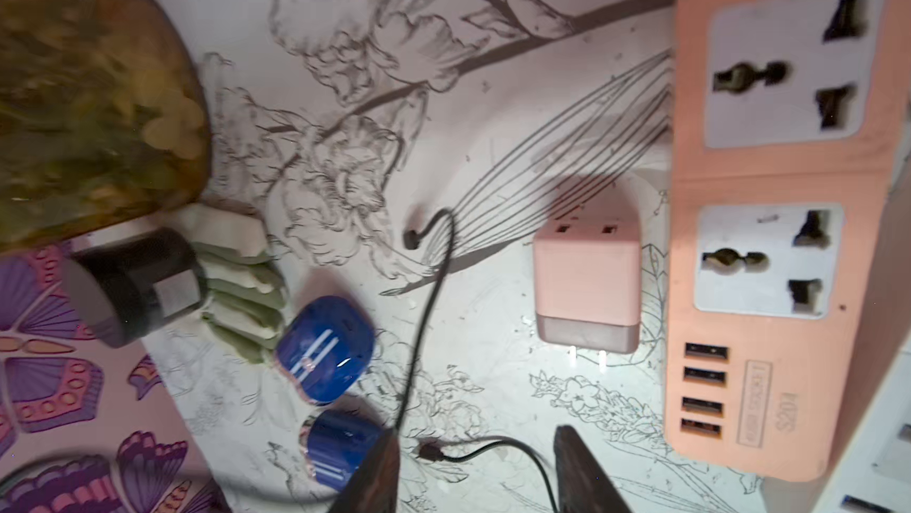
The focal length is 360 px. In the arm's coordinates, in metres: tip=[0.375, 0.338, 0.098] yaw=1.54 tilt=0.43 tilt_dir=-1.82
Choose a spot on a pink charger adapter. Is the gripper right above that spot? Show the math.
Pink charger adapter: pixel (586, 248)
Going straight down, the gripper lands at: (541, 321)
Gap right in the image: about 0.015 m
Gap up in the image: about 0.033 m
Image right, in the arm's axes = (cos(yaw), sin(yaw)) = (cos(1.54), sin(1.54)) = (0.031, 1.000)
Image up, in the arm's axes = (-sin(yaw), cos(yaw)) = (-1.000, 0.031)
Move = gap right * image right + gap up * image up = 0.015 * (0.031, 1.000) + 0.033 * (-1.000, 0.031) = (-0.033, 0.016) m
Goal = tip + move = (0.375, 0.338) + (-0.033, 0.016) = (0.342, 0.354) m
Length of the move = sqrt((-0.033)^2 + 0.016^2) = 0.037 m
Lined up (within 0.02 m)? 0.037 >= 0.02, so no
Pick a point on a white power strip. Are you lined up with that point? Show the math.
White power strip: pixel (900, 509)
Going straight down, the gripper lands at: (541, 321)
Gap right in the image: about 0.122 m
Gap up in the image: about -0.035 m
Image right, in the arm's axes = (cos(yaw), sin(yaw)) = (cos(1.54), sin(1.54)) = (0.031, 1.000)
Image up, in the arm's axes = (-sin(yaw), cos(yaw)) = (-1.000, 0.031)
Move = gap right * image right + gap up * image up = 0.122 * (0.031, 1.000) + (-0.035) * (-1.000, 0.031) = (0.039, 0.121) m
Goal = tip + move = (0.375, 0.338) + (0.039, 0.121) = (0.414, 0.459) m
Length of the move = sqrt(0.039^2 + 0.121^2) = 0.127 m
Lined up (within 0.02 m)? 0.127 >= 0.02, so no
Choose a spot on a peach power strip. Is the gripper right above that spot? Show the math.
Peach power strip: pixel (801, 15)
Going straight down, the gripper lands at: (541, 321)
Gap right in the image: about 0.059 m
Gap up in the image: about 0.100 m
Image right, in the arm's axes = (cos(yaw), sin(yaw)) = (cos(1.54), sin(1.54)) = (0.031, 1.000)
Image up, in the arm's axes = (-sin(yaw), cos(yaw)) = (-1.000, 0.031)
Move = gap right * image right + gap up * image up = 0.059 * (0.031, 1.000) + 0.100 * (-1.000, 0.031) = (-0.098, 0.062) m
Goal = tip + move = (0.375, 0.338) + (-0.098, 0.062) = (0.277, 0.400) m
Length of the move = sqrt((-0.098)^2 + 0.062^2) = 0.116 m
Lined up (within 0.02 m)? 0.116 >= 0.02, so no
